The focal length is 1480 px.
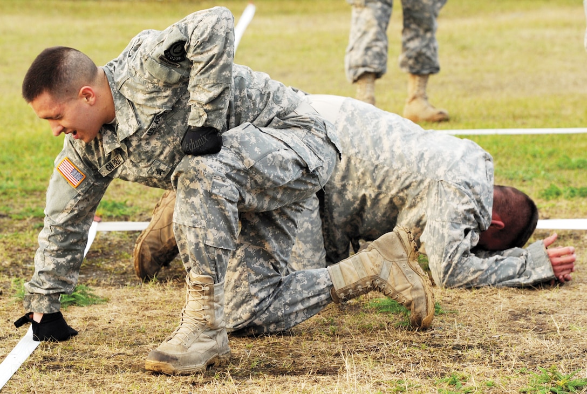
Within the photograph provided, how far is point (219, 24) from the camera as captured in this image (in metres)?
5.28

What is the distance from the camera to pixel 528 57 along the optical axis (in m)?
26.2

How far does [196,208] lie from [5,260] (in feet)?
10.9

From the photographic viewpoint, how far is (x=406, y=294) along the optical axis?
6.13m

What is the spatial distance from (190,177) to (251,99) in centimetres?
76

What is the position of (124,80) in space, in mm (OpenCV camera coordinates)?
(-639, -443, 5602)

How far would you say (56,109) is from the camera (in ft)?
17.6

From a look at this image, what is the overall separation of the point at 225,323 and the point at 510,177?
19.7ft

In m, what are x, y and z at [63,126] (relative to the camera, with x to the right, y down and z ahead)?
(-0.85, -0.26, 5.45)

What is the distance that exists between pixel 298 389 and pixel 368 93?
385 inches

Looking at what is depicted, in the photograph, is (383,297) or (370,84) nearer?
(383,297)

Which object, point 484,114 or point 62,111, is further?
point 484,114

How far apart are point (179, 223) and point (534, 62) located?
20.4m

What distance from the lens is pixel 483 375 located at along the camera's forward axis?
17.1ft

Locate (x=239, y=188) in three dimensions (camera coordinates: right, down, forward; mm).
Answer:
(-200, -33, 5453)

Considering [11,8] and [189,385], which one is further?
[11,8]

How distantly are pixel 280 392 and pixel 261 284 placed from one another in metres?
1.31

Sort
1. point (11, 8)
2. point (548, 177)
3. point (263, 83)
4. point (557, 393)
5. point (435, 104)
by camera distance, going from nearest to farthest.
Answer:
point (557, 393), point (263, 83), point (548, 177), point (435, 104), point (11, 8)

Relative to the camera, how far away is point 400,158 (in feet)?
24.5

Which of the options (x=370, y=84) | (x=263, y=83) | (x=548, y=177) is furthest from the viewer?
(x=370, y=84)

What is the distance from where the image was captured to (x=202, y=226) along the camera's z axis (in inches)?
209

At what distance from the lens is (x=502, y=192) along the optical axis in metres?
7.86

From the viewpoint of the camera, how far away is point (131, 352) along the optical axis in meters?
5.86
